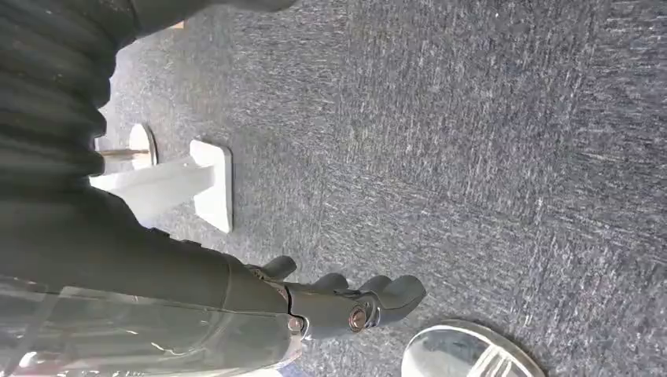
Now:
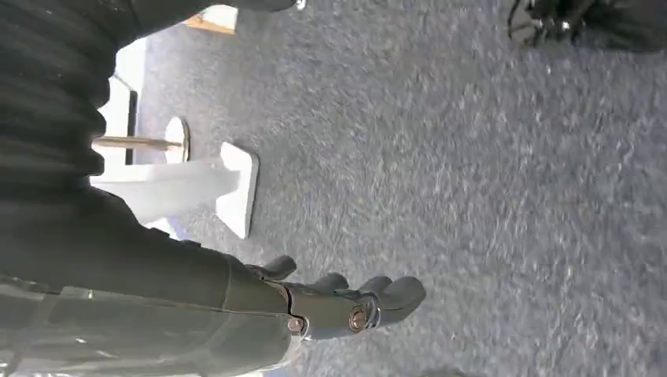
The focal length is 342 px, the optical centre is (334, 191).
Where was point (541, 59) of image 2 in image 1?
[488, 4]
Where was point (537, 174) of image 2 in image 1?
[499, 116]
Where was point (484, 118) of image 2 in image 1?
[444, 71]
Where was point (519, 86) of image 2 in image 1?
[471, 34]
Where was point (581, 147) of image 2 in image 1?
[535, 83]
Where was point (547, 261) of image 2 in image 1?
[520, 196]
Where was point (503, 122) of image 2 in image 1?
[461, 72]
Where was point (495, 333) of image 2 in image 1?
[482, 273]
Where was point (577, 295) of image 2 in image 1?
[550, 222]
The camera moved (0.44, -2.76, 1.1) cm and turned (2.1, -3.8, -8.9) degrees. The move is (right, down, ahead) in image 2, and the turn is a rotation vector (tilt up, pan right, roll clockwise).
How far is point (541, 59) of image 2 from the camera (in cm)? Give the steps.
Match in image 1: (488, 4)
Lens distortion: small
With the camera's turn undone = (488, 4) rotated by (-2.1, 3.8, 8.9) degrees = (540, 42)
Shift in y = 42 − 59 = -17 px
Pixels from centre = 42 − 191 = -149 px
Depth = (focal length × move down − pixels from centre × move ahead) / shift = (342 × (-2.76) − (-149) × 1.1) / (-17) = (-943.92 − (-163.9)) / (-17) = -780.02 / (-17) = 45.9 cm
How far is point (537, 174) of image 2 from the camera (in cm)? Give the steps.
Match in image 1: (499, 116)
Lens distortion: small
With the camera's turn undone = (499, 116) rotated by (-2.1, 3.8, 8.9) degrees = (536, 155)
Shift in y = 155 − 174 = -19 px
Pixels from centre = 155 − 191 = -36 px
Depth = (focal length × move down − pixels from centre × move ahead) / shift = (342 × (-2.76) − (-36) × 1.1) / (-19) = (-943.92 − (-39.6)) / (-19) = -904.32 / (-19) = 47.6 cm
